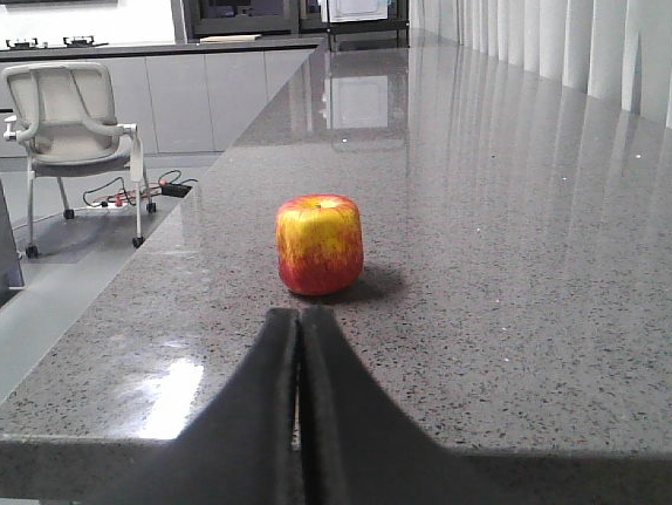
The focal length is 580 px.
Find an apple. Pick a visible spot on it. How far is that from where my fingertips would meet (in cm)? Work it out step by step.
Where the fingertips would meet: pixel (303, 348), depth ≈ 12.0 cm
Apple: pixel (319, 229), depth ≈ 39.5 cm
Forward = object depth − fingertip depth = 39.5 − 12.0 = 27.5 cm
Right of the fingertips ≈ 1.1 cm
Down from the fingertips ≈ -1.3 cm
Straight-line distance = √(forward² + right² + down²) = √(27.5² + 1.1² + (-1.3)²) = 27.6 cm
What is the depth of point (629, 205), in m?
0.57
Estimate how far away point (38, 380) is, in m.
0.34
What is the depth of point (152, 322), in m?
0.40
